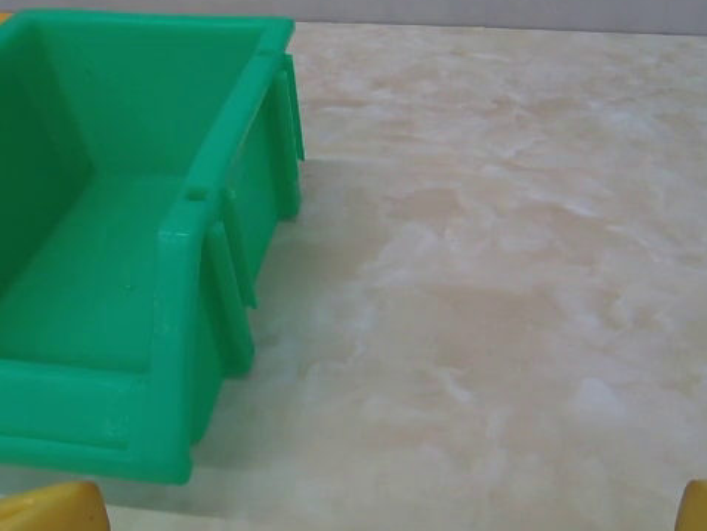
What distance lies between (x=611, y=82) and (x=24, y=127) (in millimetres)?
325

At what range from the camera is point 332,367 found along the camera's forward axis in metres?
0.21

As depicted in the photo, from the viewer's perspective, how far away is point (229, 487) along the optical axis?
0.18 meters

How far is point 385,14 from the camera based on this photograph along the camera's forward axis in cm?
44.0

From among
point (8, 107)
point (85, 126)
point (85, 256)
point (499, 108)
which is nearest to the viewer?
point (8, 107)

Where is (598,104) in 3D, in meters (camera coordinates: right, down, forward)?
(0.147, -0.097, 0.344)

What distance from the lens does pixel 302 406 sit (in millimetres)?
201

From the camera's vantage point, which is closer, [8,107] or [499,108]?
[8,107]

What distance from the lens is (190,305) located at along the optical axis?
15.2cm

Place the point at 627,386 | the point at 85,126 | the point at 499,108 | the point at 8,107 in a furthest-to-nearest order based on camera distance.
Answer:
the point at 499,108 > the point at 85,126 > the point at 8,107 > the point at 627,386

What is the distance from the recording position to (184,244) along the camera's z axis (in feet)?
0.49

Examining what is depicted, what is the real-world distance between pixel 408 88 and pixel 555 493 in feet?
0.88

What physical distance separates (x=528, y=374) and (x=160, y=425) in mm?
125

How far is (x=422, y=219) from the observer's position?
0.27 meters

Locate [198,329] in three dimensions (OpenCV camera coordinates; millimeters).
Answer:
(-44, 18, 167)

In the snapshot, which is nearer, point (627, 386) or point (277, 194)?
point (627, 386)

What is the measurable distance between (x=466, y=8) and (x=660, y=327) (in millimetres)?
302

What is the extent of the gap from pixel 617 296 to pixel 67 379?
198mm

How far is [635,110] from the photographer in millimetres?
337

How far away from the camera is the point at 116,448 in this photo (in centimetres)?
15.3

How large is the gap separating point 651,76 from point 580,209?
16.0cm

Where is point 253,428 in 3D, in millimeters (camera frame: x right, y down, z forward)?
(-33, 55, 195)
